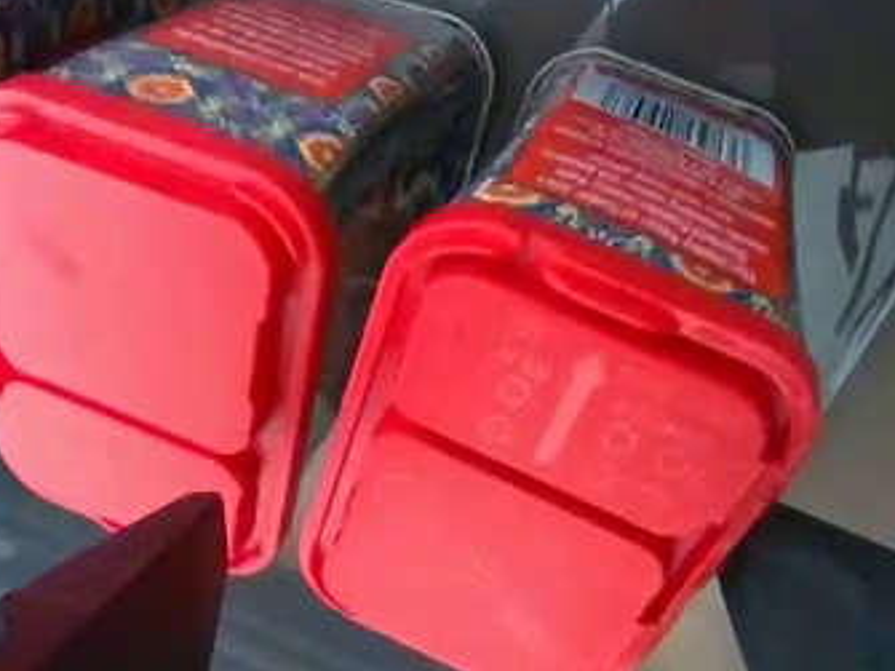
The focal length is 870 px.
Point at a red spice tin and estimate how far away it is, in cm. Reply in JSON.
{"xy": [573, 439], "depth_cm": 8.9}
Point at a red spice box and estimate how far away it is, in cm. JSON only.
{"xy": [209, 169], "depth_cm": 8.7}
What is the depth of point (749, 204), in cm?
10.6
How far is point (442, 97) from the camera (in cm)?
12.8
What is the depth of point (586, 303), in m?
0.083
